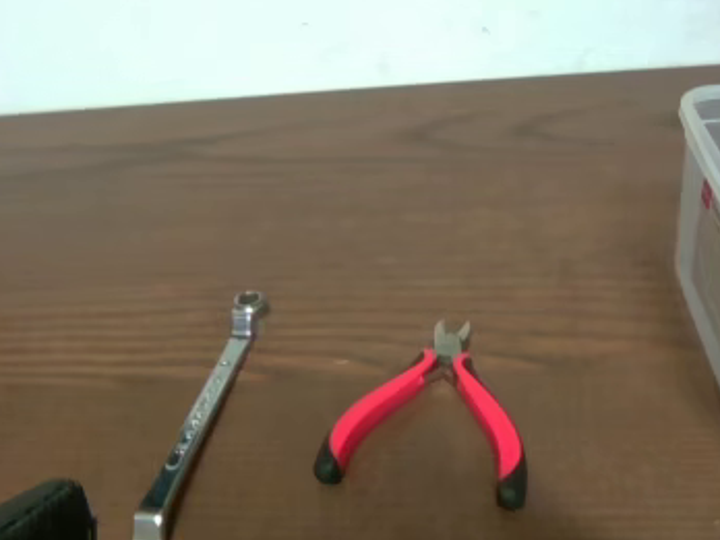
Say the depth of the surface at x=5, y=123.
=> The depth is 0.649 m.
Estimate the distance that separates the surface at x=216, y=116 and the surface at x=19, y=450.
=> About 0.353 m, straight-line.
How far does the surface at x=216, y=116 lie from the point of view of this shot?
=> Depth: 0.602 m.
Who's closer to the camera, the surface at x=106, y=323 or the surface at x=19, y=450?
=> That's the surface at x=19, y=450.
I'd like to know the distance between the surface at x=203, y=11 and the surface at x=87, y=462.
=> 0.406 m
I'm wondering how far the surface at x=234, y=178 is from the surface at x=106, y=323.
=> Around 0.160 m, point to point.
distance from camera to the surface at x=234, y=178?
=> Maybe 0.508 m.
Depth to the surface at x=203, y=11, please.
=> It's roughly 0.582 m from the lens.
